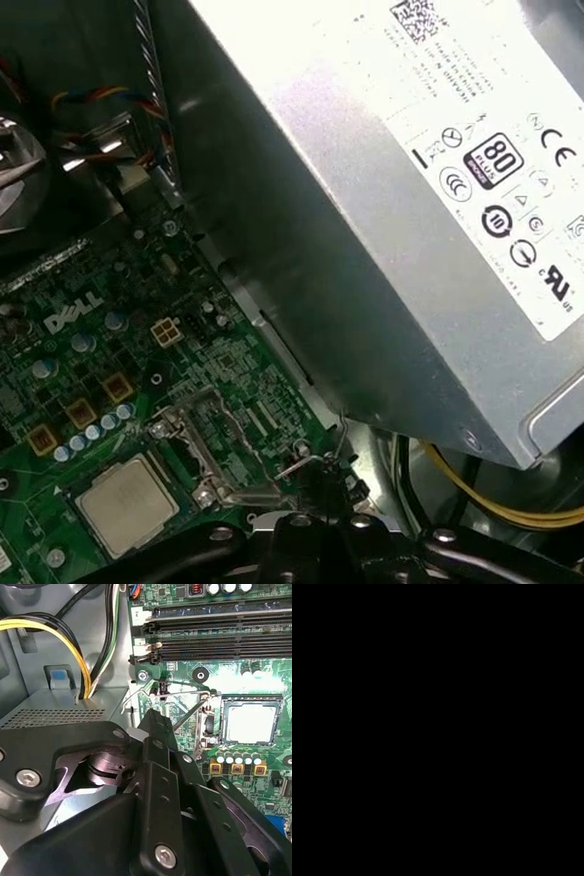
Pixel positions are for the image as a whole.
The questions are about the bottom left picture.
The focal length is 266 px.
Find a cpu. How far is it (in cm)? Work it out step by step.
Pixel: (251, 721)
Edge pixels: (222, 721), (276, 721)
Apparent span = 276 - 222 = 54 px
True span: about 4.0 cm
Depth = focal length * true span / apparent span = 266 * 4.0 / 54 = 19.7 cm
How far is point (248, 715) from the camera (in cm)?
20.0
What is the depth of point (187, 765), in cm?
12.1
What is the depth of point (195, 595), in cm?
16.2
